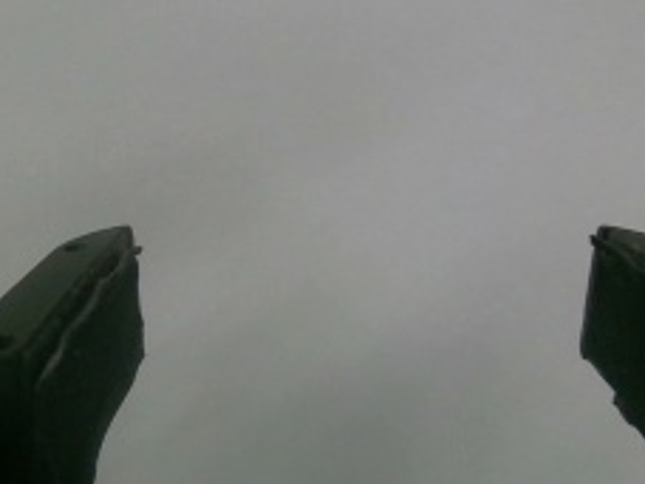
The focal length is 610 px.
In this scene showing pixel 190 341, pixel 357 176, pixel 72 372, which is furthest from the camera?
pixel 357 176

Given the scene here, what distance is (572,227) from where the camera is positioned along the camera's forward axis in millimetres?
204

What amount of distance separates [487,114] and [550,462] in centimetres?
11.0

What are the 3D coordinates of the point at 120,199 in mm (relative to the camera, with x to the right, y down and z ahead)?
(-56, -12, 165)

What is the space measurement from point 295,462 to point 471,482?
0.052 meters

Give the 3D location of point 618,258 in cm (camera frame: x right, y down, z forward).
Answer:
(4.3, 0.2, 9.1)

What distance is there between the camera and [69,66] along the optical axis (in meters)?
0.168

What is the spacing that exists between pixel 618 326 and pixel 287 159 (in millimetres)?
110

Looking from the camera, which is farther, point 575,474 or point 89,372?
point 575,474

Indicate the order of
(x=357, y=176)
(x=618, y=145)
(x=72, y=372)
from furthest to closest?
(x=618, y=145) → (x=357, y=176) → (x=72, y=372)

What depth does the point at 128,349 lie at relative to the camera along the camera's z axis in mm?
92

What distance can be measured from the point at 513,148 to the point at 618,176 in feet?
0.132

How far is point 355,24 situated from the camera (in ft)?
0.640

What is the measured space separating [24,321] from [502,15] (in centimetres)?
19.3

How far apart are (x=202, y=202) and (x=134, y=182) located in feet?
0.064

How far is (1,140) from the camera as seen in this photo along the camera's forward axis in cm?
15.9

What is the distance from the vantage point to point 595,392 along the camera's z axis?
195mm

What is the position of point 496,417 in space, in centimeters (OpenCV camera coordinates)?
(5.1, 5.2, 18.4)

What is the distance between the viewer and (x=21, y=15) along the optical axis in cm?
16.7

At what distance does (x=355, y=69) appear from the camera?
7.57 inches

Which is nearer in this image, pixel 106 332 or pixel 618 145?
pixel 106 332

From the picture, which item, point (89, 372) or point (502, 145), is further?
point (502, 145)

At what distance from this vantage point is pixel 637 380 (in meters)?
0.089
